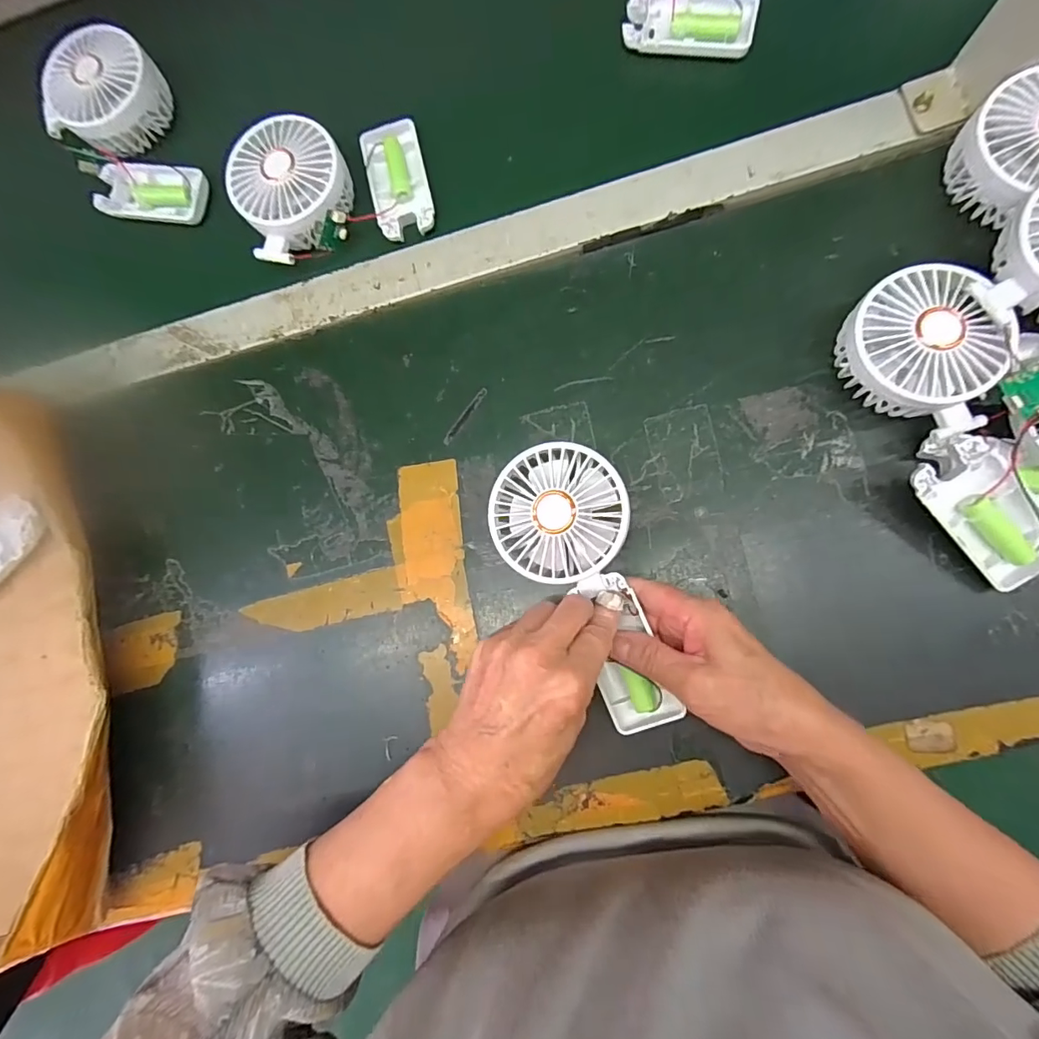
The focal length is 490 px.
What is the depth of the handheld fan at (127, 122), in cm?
40.6
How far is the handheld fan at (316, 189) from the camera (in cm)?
37.8
